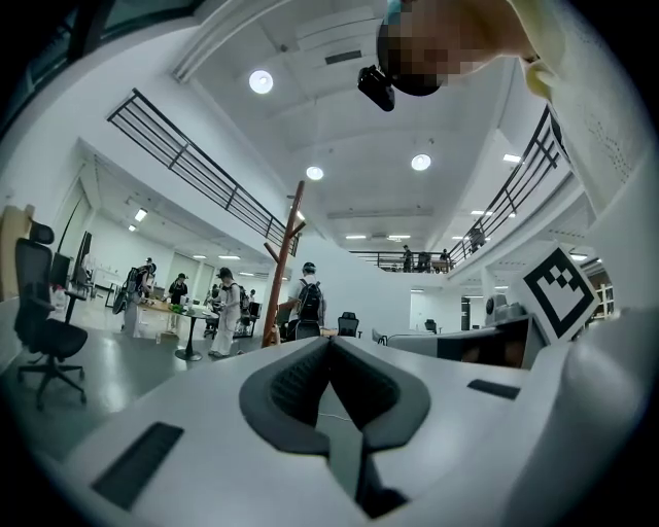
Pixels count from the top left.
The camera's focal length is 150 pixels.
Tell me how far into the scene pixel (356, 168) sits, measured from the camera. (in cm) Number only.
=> 526.9
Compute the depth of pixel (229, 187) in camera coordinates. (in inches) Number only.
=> 130.7
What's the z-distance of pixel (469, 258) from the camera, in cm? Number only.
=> 411.4
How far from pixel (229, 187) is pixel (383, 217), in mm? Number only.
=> 6933
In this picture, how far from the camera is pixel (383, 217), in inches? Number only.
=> 302.8
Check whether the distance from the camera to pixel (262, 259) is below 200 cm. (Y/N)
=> N
